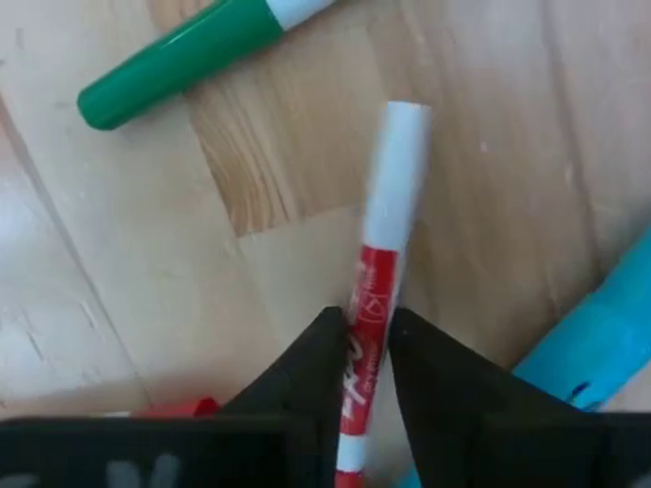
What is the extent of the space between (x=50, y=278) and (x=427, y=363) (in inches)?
3.82

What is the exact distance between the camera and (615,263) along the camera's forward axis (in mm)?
92

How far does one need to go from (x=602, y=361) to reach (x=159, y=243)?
97 mm

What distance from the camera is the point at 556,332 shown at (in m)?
0.086

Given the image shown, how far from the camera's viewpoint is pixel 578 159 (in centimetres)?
8.7

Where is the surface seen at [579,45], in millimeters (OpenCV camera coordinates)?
(47, -37, 81)

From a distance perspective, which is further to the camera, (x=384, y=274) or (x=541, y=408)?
(x=384, y=274)

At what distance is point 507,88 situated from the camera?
0.280 feet

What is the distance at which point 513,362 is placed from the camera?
10.2cm

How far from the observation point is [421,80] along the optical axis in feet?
0.285

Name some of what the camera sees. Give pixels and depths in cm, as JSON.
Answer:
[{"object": "red marker", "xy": [373, 271], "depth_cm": 9.2}]

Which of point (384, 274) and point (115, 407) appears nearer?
point (384, 274)

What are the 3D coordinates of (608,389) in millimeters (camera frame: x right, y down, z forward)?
(53, 27, 81)

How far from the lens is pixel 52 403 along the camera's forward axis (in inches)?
4.93

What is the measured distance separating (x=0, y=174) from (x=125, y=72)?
1.88 inches

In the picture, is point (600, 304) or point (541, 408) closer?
point (541, 408)

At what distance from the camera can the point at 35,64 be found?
0.317ft

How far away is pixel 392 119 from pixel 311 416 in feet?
0.189
